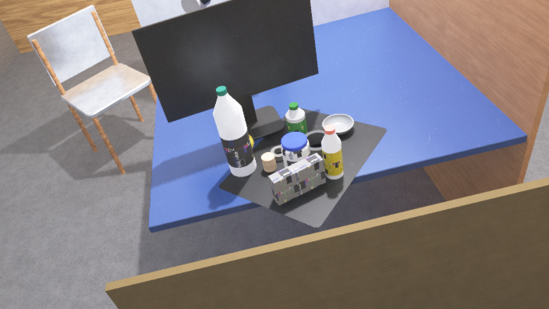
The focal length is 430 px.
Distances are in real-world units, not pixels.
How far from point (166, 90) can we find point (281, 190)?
1.659ft

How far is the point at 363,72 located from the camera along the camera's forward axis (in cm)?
173.3

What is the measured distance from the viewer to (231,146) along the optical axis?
130.7 centimetres

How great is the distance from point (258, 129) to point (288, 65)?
0.250 metres

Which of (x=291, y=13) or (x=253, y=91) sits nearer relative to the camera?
(x=291, y=13)

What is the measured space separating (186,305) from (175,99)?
2.269 feet

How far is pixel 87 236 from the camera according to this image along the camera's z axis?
2.239 metres

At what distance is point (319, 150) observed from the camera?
4.443 feet

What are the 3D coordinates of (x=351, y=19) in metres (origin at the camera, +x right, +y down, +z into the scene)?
(0.370, -0.651, 2.095)

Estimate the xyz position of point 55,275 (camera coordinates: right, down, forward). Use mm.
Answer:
(-1086, 598, 2079)

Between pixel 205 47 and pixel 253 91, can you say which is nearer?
pixel 205 47

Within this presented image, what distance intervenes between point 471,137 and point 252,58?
0.726m

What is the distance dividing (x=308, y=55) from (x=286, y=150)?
392mm

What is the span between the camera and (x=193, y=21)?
127.7 cm

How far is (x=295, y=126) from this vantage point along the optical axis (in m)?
1.438

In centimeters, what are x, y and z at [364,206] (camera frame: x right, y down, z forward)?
(43.0, 24.7, 210.2)

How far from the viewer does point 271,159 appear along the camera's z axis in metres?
1.356

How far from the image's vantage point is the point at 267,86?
149.7 centimetres

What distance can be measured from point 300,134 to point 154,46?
52.0 cm

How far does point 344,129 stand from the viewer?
148.0 centimetres
